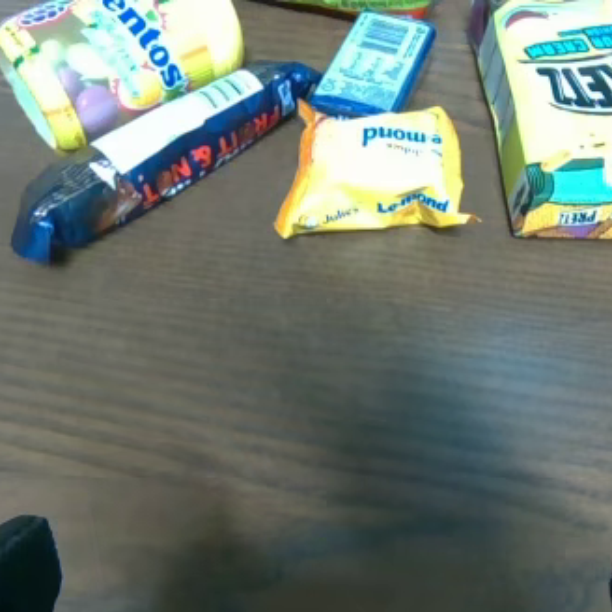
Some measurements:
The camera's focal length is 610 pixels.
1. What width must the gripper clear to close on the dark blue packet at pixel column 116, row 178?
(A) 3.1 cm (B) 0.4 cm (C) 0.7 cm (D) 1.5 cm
A
